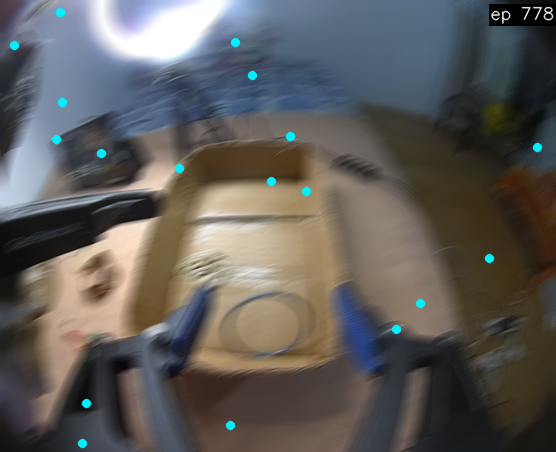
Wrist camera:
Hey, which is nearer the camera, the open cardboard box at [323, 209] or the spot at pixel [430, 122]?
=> It looks like the open cardboard box at [323, 209] is nearer.
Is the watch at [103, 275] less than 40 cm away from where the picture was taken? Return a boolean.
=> true
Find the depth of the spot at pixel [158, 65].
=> Roughly 71.3 cm.
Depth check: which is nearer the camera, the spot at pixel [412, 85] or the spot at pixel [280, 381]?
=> The spot at pixel [280, 381] is in front.
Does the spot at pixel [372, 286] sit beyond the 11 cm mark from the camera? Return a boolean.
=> true
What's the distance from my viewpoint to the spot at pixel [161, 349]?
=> I'd say 6.4 cm.
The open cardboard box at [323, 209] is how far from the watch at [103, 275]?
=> approx 28.3 cm
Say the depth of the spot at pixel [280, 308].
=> The depth is 20.3 cm.
